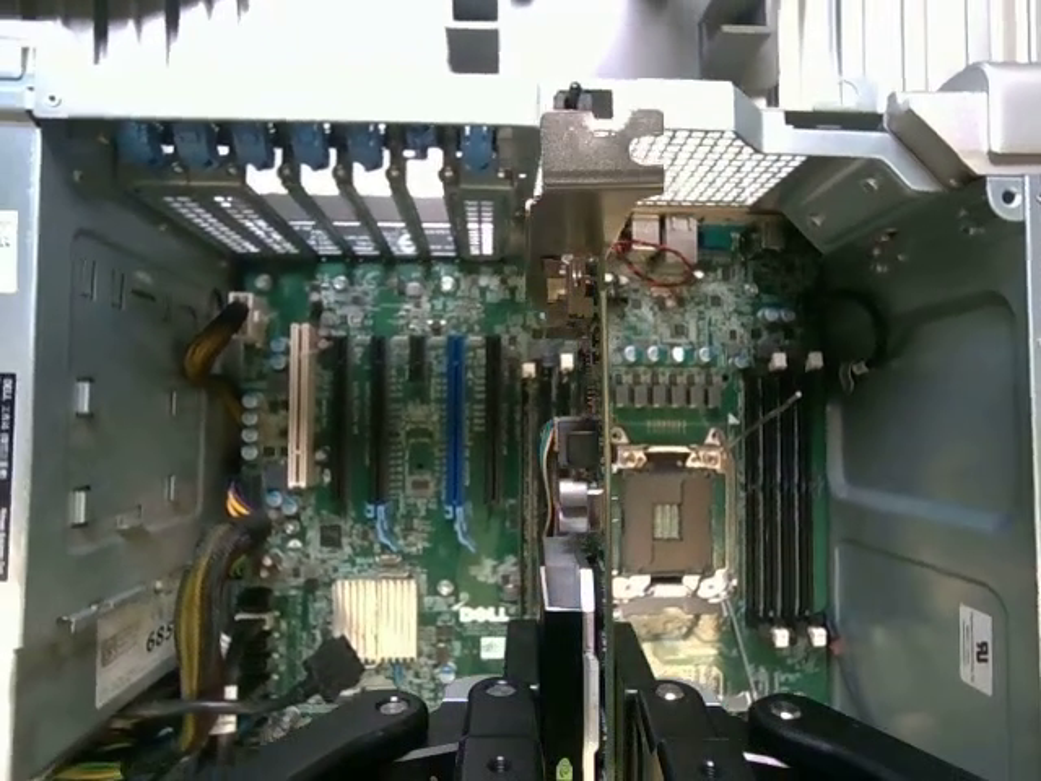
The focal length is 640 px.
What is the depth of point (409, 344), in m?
0.35
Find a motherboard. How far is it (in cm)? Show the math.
Pixel: (407, 386)
Endpoints: (245, 477), (822, 461)
Apparent size = sqrt((822 - 245)^2 + (477 - 461)^2) = 577 px
Physical size: about 31.3 cm
Depth = focal length * physical size / apparent size = 640 * 31.3 / 577 = 34.7 cm
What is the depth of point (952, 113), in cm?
21.5
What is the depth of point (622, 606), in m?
0.34
